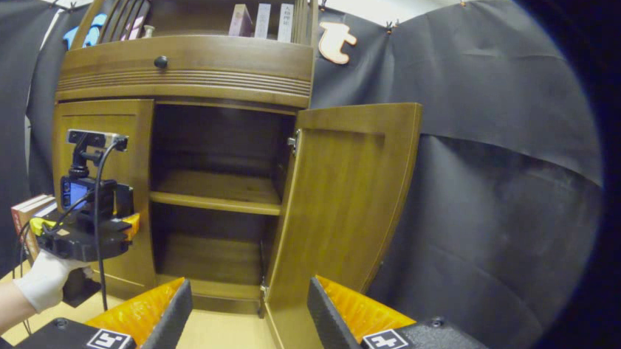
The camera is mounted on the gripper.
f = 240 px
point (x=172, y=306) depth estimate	9 centimetres.
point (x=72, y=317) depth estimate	17 centimetres.
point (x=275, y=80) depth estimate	29 centimetres.
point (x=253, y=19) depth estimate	45 centimetres.
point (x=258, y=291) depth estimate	39 centimetres.
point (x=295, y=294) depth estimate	27 centimetres.
